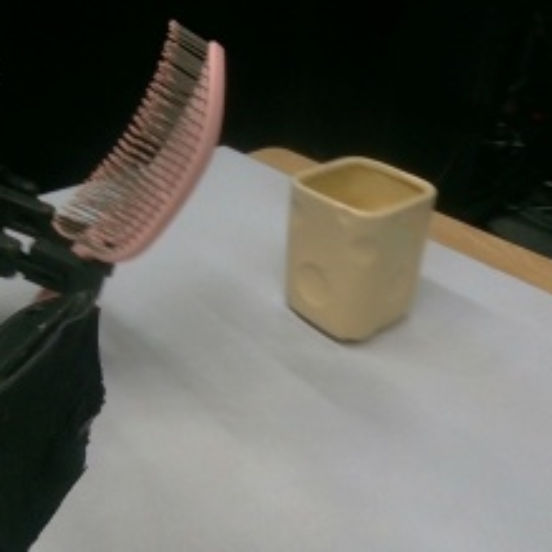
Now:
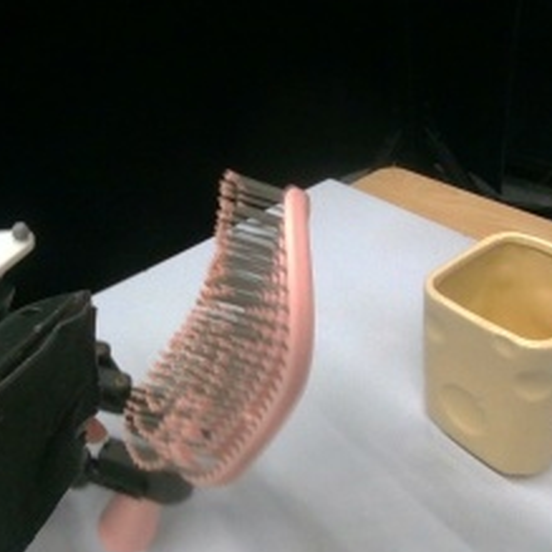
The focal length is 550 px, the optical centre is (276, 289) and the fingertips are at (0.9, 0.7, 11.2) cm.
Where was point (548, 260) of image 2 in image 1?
[386, 180]
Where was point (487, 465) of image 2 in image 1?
[329, 335]
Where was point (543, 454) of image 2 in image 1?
[369, 320]
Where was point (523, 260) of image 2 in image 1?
[368, 181]
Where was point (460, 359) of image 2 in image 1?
[313, 237]
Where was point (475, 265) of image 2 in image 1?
[333, 178]
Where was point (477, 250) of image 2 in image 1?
[335, 166]
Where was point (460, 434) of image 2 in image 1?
[309, 310]
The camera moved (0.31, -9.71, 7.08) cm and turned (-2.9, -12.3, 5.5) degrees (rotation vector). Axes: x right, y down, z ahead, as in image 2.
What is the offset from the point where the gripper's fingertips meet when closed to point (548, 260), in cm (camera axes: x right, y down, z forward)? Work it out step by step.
Match in image 1: (386, 180)
Lens distortion: small
With the camera's turn undone = (386, 180) rotated by (2.9, 12.3, -5.5) degrees = (505, 125)
Disparity in y = 125 - 260 = -135 px
Pixels from centre = 125 - 289 = -164 px
Depth = (focal length * move down - pixels from centre * move ahead) / disparity = (550 * (-9.71) - (-164) * 7.08) / (-135) = (-5340.5 - (-1161.12)) / (-135) = -4179.38 / (-135) = 31.0 cm
Right of the camera = (x - centre x) * depth / focal length = (548 - 276) * 31.0 / 550 = 15.3 cm
Down from the camera = (y - centre y) * depth / focal length = (260 - 289) * 31.0 / 550 = -1.6 cm
From the fingertips = (right, down, depth) - fingertips = (15.3, -1.6, 31.0) - (0.9, 0.7, 11.2) = (14.4, -2.3, 19.8) cm
Is that point where the fingertips would close? no
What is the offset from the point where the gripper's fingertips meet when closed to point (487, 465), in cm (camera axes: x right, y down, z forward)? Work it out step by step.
Match in image 1: (329, 335)
Lens distortion: small
With the camera's turn undone = (329, 335) rotated by (2.9, 12.3, -5.5) degrees = (455, 297)
Disparity in y = 297 - 465 = -168 px
Pixels from centre = 297 - 289 = 8 px
Depth = (focal length * move down - pixels from centre * move ahead) / disparity = (550 * (-9.71) - 8 * 7.08) / (-168) = (-5340.5 - 56.64) / (-168) = -5397.14 / (-168) = 32.1 cm
Right of the camera ~ 12.4 cm
Down from the camera ~ 10.4 cm
From the fingertips = (right, down, depth) - fingertips = (12.4, 10.4, 32.1) - (0.9, 0.7, 11.2) = (11.5, 9.7, 20.9) cm
Is that point where the fingertips would close? no
